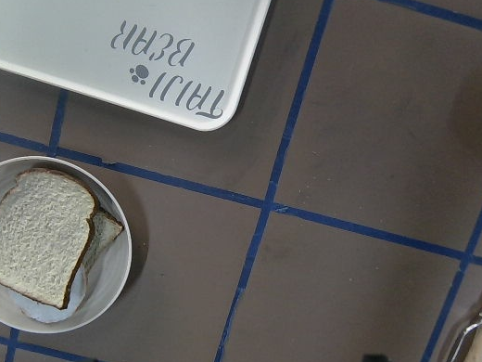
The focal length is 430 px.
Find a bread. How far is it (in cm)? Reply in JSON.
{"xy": [40, 234], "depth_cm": 45.6}
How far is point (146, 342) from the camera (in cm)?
51.1
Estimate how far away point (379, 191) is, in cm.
47.5
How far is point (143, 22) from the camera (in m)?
0.444
